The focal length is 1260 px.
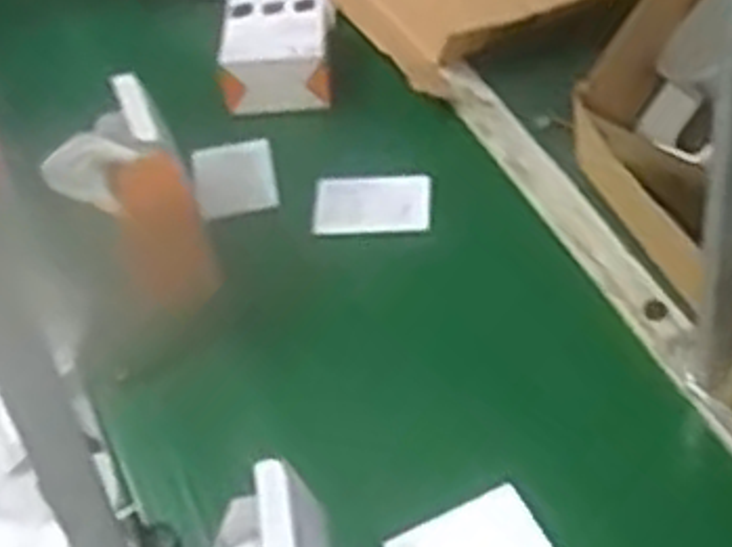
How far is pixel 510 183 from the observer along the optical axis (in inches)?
42.72

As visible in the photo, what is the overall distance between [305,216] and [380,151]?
0.091 metres

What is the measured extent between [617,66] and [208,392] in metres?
0.393

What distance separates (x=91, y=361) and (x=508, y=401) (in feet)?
1.043

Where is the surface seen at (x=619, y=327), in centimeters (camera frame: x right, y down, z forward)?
(20.3, 4.4, 99.6)

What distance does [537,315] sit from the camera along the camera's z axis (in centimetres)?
101.4

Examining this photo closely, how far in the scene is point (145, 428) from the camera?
93.7 centimetres

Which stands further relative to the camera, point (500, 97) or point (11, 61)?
point (11, 61)

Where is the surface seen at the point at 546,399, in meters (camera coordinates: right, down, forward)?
(0.142, 0.099, 0.992)

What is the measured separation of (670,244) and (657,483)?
0.194 m

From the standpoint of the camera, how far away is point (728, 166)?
0.765m

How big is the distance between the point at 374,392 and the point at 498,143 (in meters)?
0.268

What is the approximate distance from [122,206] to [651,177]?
41.0 cm

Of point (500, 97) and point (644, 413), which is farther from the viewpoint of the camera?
point (500, 97)

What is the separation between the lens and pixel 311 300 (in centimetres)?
105.5

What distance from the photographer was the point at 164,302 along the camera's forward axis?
101.7 cm

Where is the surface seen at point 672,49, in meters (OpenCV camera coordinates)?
(0.238, -0.175, 0.958)

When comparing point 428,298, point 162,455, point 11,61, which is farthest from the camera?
point 11,61

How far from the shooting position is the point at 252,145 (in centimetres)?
116.5

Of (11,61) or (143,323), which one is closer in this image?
(143,323)

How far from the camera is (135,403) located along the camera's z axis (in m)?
0.954

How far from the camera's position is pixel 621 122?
971 mm

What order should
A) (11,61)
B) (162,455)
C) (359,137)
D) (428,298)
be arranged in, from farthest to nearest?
(11,61)
(359,137)
(428,298)
(162,455)
